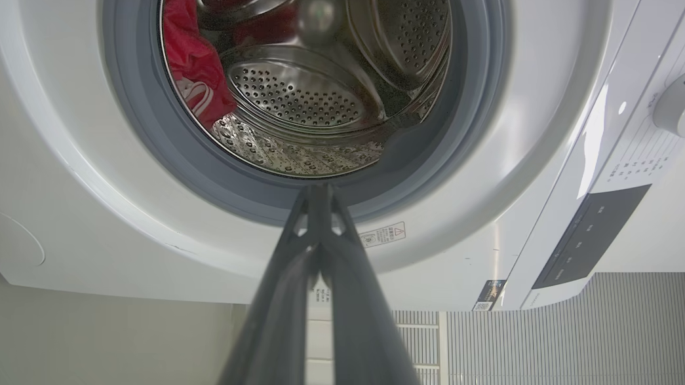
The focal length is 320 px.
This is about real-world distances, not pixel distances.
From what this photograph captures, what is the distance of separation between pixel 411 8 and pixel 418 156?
0.373 metres

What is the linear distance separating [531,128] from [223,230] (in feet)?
1.128

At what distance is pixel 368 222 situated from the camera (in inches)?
14.65

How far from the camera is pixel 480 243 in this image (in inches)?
14.40

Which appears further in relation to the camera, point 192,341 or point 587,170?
point 192,341

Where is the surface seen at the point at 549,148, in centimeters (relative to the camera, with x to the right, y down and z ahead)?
(18.9, -4.1, 29.9)

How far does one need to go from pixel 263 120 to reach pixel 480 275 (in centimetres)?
51.8

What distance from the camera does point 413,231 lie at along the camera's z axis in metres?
0.379

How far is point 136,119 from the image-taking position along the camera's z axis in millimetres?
296

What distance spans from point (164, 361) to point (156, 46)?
98.1cm

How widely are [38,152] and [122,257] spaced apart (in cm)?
15.5

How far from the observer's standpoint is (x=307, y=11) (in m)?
0.582

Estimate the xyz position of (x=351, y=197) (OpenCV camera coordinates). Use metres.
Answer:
(0.008, 0.005, 0.367)

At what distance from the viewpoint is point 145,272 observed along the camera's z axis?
1.322 ft

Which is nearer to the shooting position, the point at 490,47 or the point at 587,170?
the point at 490,47

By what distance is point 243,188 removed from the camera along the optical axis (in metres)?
0.364

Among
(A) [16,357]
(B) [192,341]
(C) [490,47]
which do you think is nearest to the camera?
(C) [490,47]

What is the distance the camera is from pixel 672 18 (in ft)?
0.768

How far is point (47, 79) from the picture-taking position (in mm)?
268

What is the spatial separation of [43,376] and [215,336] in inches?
33.74

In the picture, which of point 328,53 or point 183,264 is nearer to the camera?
point 183,264

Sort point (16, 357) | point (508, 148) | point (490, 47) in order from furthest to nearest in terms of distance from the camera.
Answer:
1. point (16, 357)
2. point (508, 148)
3. point (490, 47)

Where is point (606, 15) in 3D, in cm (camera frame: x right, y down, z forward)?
(19.4, -13.0, 23.1)
